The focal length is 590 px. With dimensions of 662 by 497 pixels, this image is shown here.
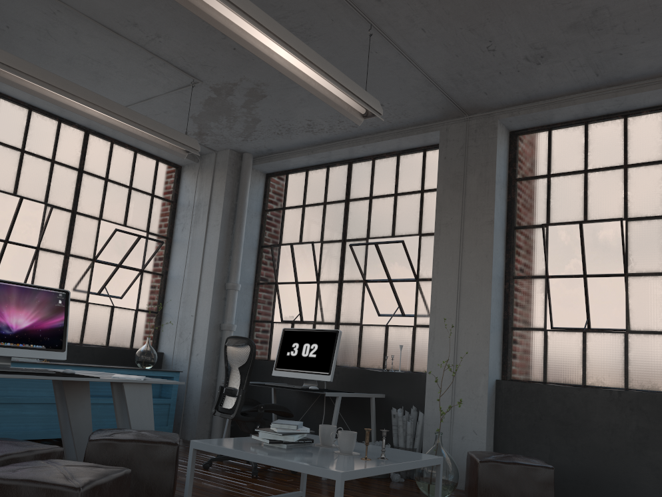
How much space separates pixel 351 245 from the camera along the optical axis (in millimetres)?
5926

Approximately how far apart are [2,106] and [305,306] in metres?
3.61

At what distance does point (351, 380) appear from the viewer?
5778 mm

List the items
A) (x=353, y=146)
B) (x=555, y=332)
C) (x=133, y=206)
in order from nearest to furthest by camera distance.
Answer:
1. (x=555, y=332)
2. (x=353, y=146)
3. (x=133, y=206)

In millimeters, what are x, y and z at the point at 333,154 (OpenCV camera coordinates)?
(25, -1018, 6467)

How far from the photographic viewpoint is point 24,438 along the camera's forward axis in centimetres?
487

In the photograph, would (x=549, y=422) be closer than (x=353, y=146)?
Yes

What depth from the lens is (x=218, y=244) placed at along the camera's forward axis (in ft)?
21.7

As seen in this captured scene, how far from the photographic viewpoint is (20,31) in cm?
466

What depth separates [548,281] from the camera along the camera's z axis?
5029mm

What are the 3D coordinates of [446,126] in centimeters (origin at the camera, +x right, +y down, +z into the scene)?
(108, -114, 557)

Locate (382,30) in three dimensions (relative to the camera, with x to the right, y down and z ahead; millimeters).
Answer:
(366, -1544, 4232)

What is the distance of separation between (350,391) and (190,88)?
3227 mm

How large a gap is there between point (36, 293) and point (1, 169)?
7.64 feet

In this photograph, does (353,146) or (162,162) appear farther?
(162,162)

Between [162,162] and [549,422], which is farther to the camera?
[162,162]

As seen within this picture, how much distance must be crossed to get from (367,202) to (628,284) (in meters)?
2.69

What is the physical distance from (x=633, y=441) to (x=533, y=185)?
225 centimetres

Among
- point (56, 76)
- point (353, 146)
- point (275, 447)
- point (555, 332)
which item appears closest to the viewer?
point (275, 447)

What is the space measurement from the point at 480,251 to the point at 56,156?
430 cm

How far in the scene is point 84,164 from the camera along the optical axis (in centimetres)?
624

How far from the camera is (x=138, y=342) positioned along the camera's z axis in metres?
6.67

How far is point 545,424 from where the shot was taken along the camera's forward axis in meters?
4.63
